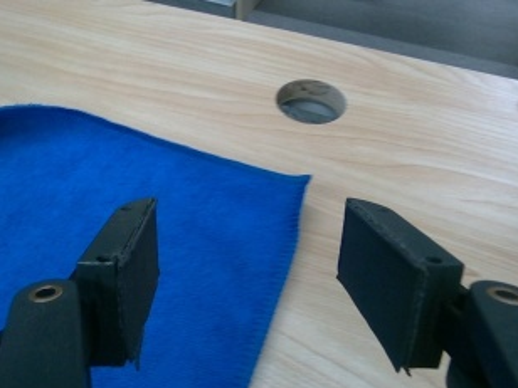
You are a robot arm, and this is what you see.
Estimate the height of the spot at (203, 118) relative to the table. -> ~0 mm
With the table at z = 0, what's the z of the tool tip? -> ~76 mm
